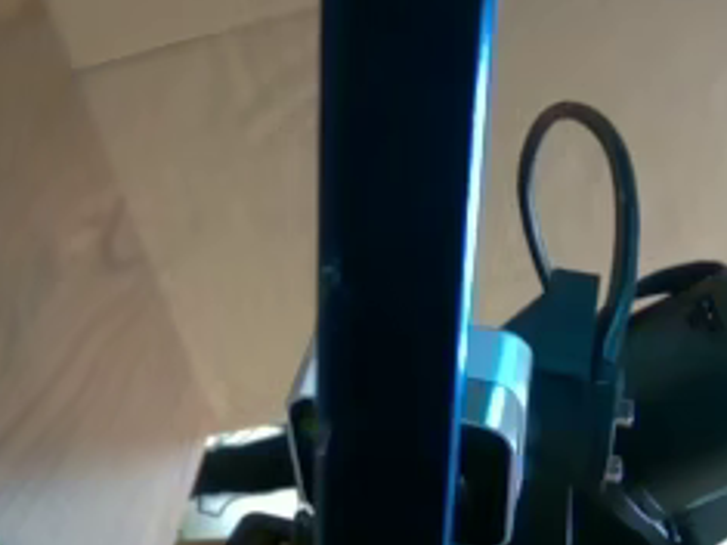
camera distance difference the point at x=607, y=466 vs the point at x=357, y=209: 8 in
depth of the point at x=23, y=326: 29 in
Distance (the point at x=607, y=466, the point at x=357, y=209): 9 in
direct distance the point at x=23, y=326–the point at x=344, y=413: 28 in
